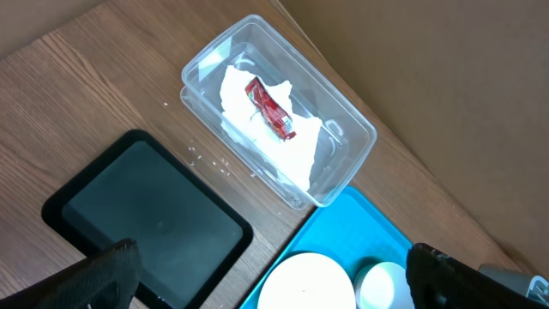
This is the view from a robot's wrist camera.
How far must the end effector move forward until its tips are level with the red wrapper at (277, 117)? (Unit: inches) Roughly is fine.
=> 17 inches
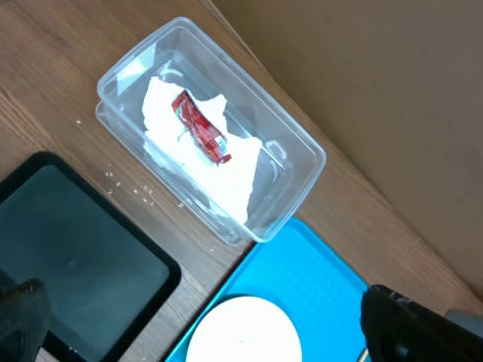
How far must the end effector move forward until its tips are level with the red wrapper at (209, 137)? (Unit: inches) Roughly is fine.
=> 17 inches
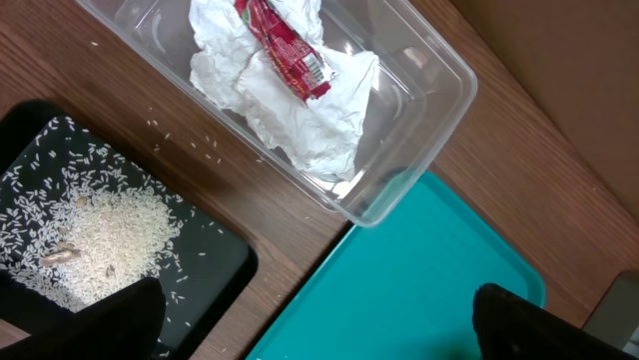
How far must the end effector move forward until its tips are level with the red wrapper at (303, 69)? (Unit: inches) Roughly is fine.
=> 11 inches
